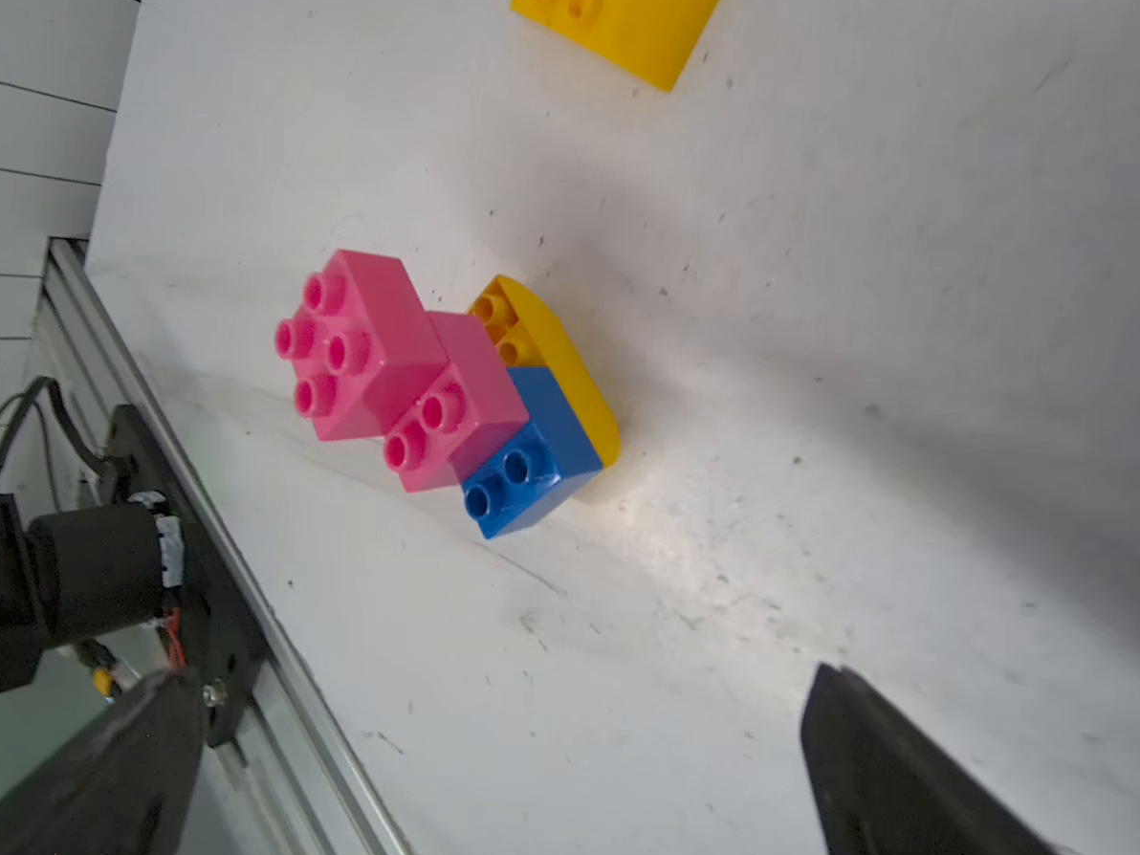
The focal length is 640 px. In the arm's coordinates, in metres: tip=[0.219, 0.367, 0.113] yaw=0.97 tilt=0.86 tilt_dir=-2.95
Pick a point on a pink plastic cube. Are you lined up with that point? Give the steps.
Pink plastic cube: at (468, 413)
Going straight down, the gripper lands at: (738, 579)
Offset right in the image ≈ -0.042 m
Offset up in the image ≈ 0.039 m
Image right, in the arm's axes = (cos(yaw), sin(yaw)) = (cos(0.97), sin(0.97)) = (0.565, 0.825)
Image up, in the arm's axes = (-sin(yaw), cos(yaw)) = (-0.825, 0.565)
Move = offset right × image right + offset up × image up = -0.042 × (0.565, 0.825) + 0.039 × (-0.825, 0.565) = (-0.056, -0.013) m
Goal = tip + move = (0.219, 0.367) + (-0.056, -0.013) = (0.163, 0.354) m
Length of the move = √((-0.056)² + (-0.013)²) = 0.057 m
Lined up (within 0.02 m)? 0.057 ≥ 0.02, so no
